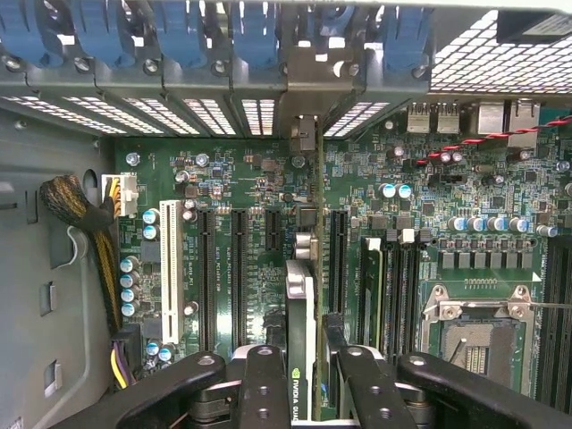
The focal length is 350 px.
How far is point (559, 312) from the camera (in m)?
0.23
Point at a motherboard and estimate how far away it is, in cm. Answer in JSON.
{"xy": [432, 248], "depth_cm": 22.5}
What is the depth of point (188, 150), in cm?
21.3
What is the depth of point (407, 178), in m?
0.22
